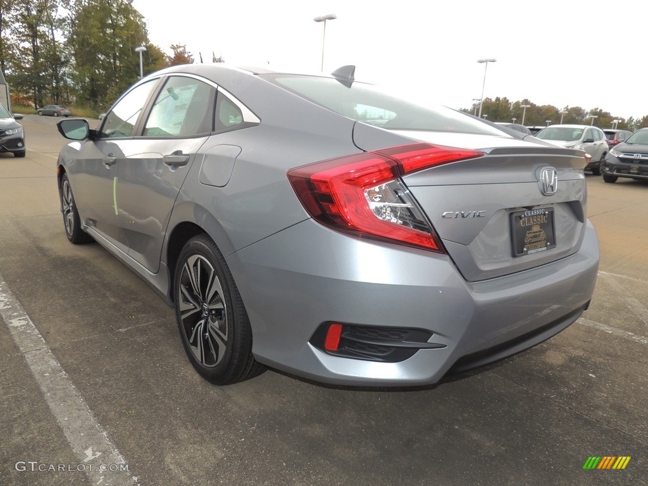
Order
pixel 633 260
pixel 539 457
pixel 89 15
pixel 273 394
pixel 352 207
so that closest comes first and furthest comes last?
pixel 352 207
pixel 539 457
pixel 273 394
pixel 633 260
pixel 89 15

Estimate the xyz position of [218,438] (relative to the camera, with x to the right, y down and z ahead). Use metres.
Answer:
(-0.43, 0.80, 2.03)

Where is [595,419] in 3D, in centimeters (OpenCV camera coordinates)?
(128, 83, 231)

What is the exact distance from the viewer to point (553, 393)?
2.52 meters

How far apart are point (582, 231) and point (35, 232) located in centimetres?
511

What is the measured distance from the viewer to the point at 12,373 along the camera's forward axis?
2.44 meters

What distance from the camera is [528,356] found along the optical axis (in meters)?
2.92

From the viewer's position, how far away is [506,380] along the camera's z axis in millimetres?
2637

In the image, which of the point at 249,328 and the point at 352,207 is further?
the point at 249,328

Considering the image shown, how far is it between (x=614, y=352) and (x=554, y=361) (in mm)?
458

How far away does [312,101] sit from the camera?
216 cm

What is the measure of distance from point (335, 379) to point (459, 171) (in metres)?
0.87

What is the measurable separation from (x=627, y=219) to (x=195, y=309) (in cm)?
753

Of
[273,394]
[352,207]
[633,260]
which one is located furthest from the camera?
[633,260]

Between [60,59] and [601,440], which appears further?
[60,59]

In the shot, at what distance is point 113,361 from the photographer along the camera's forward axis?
2.60 metres

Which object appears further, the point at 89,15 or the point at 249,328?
the point at 89,15

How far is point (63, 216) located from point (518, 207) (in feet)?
14.7

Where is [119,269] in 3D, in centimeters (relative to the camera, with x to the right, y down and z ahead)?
(-170, 22, 409)

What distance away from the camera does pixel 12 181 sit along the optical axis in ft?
28.5

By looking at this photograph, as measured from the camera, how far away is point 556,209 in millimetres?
2209

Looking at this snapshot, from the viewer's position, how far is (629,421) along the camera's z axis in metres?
2.31

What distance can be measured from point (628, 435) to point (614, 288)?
2.39 meters
